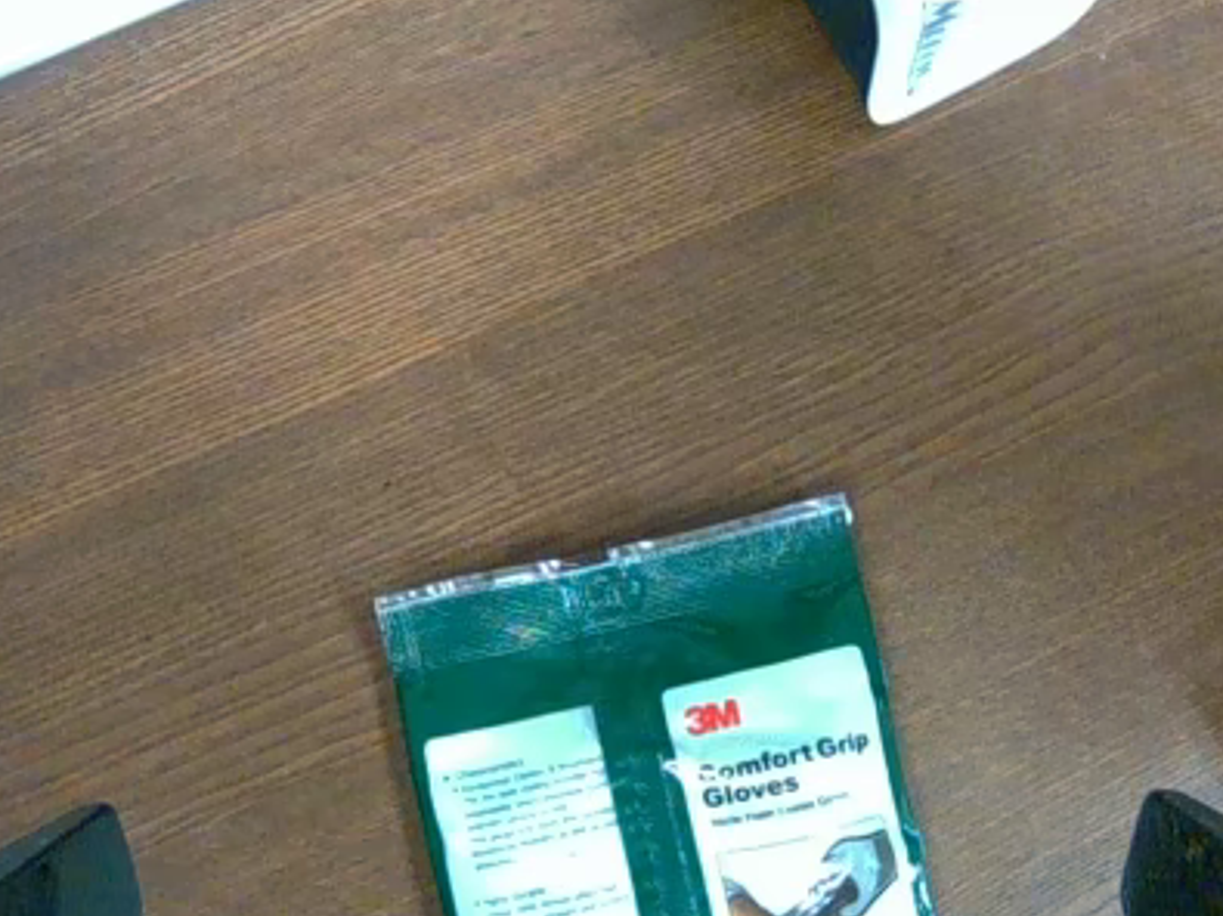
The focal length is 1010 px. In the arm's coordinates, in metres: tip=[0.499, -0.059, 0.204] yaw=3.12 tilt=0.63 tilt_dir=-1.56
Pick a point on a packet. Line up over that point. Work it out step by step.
Packet: pixel (673, 833)
Spot straight below the gripper: (646, 736)
Gap right in the image ~ 0.008 m
Gap up in the image ~ -0.027 m
Image right, in the arm's axes = (cos(yaw), sin(yaw)) = (cos(3.12), sin(3.12)) = (-1.000, 0.022)
Image up, in the arm's axes = (-sin(yaw), cos(yaw)) = (-0.022, -1.000)
Move = gap right * image right + gap up * image up = 0.008 * (-1.000, 0.022) + (-0.027) * (-0.022, -1.000) = (-0.007, 0.027) m
Target = tip + move = (0.499, -0.059) + (-0.007, 0.027) = (0.492, -0.032) m
Length of the move = sqrt((-0.007)**2 + 0.027**2) = 0.028 m
Already lined up (within 0.02 m)? 0.028 >= 0.02, so no
